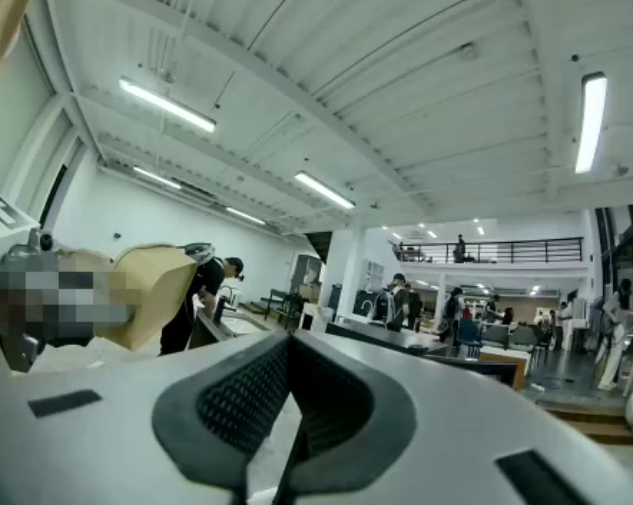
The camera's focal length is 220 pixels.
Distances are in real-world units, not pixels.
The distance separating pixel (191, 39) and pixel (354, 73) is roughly one hundred forty centimetres.
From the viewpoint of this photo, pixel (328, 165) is two hundred ninety-eight centimetres away.
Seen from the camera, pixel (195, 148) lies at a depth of two hundred seventy centimetres.
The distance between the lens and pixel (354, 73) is one hundred forty-six centimetres.
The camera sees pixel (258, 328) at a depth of one hundred sixty-five centimetres.
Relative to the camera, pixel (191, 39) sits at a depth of one hundred six centimetres.
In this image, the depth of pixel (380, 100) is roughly one hundred seventy centimetres.
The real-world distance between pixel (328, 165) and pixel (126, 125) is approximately three hundred fifty-one centimetres.
